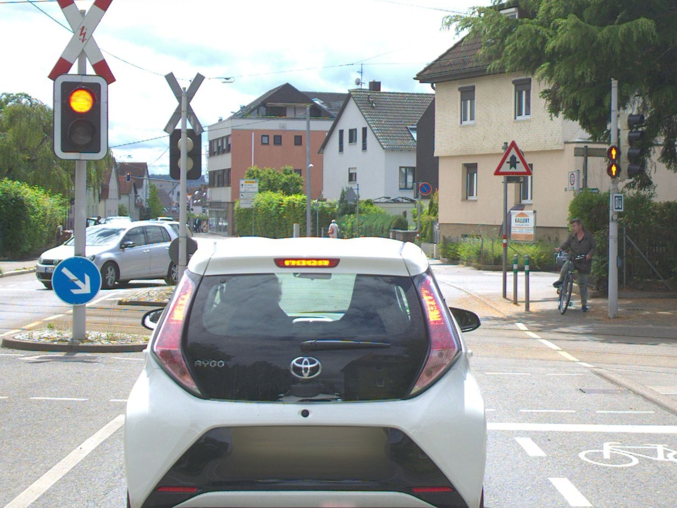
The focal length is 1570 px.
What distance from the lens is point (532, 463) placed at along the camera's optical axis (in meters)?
10.4

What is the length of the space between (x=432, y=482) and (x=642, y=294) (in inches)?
947

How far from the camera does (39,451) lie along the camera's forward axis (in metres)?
10.6

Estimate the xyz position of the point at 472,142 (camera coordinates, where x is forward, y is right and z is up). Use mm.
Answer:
(58487, 4996, 4112)

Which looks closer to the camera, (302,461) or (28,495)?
(302,461)

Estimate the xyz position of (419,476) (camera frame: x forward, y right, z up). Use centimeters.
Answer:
(671, 35, -94)

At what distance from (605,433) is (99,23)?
9.47m

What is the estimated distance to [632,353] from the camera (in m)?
21.2

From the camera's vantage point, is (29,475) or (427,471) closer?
(427,471)

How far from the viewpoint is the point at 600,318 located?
2691 cm

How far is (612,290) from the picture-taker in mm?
30721

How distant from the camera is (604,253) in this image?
27900 mm

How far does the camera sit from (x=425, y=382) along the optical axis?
6.96 meters

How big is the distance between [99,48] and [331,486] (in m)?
13.2

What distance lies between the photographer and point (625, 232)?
2660 cm

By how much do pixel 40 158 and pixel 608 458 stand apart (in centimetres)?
6656

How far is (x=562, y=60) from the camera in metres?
29.1

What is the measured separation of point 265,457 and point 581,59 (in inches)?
853

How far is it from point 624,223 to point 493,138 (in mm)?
26260

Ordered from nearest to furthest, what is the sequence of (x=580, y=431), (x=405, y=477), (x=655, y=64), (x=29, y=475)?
1. (x=405, y=477)
2. (x=29, y=475)
3. (x=580, y=431)
4. (x=655, y=64)

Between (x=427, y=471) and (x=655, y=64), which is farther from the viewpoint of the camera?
(x=655, y=64)

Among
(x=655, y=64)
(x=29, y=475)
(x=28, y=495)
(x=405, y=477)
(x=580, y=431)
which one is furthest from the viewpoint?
(x=655, y=64)

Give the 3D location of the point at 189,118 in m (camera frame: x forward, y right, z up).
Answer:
(31.65, -2.99, 2.71)
